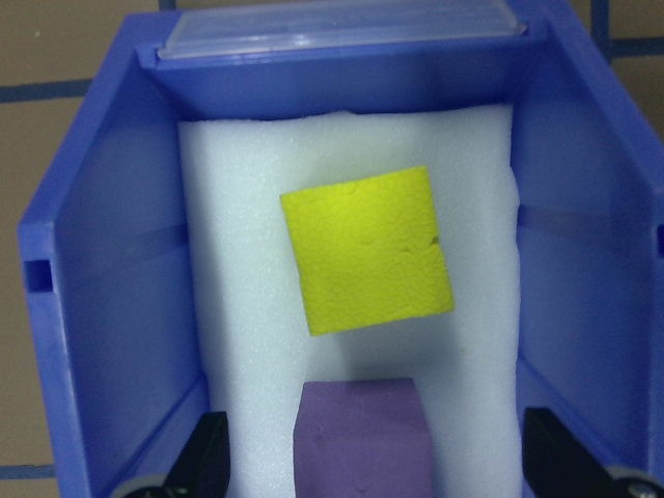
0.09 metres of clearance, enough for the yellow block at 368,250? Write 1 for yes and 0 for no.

1

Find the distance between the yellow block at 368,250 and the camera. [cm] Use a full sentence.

The yellow block at 368,250 sits 18.8 centimetres from the camera.

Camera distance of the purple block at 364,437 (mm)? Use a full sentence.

From where the picture was taken, the purple block at 364,437 is about 202 millimetres away.

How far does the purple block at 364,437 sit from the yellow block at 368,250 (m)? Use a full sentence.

A string stretched from the yellow block at 368,250 to the purple block at 364,437 would measure 0.080 metres.

